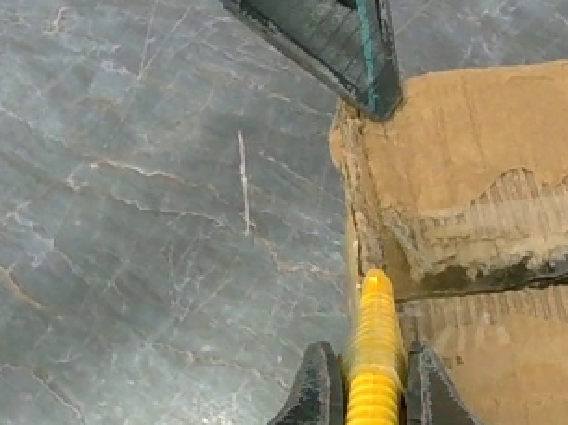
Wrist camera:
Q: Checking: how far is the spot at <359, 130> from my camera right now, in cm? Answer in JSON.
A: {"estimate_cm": 23.5}
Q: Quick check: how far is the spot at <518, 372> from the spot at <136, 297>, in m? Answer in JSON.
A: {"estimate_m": 0.258}
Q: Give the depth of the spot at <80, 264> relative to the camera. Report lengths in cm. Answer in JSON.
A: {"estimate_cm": 42.0}
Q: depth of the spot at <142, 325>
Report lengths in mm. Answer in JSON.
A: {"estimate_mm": 399}
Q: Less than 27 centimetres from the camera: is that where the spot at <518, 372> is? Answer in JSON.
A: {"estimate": true}
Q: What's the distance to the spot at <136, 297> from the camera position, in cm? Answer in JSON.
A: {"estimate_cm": 40.7}
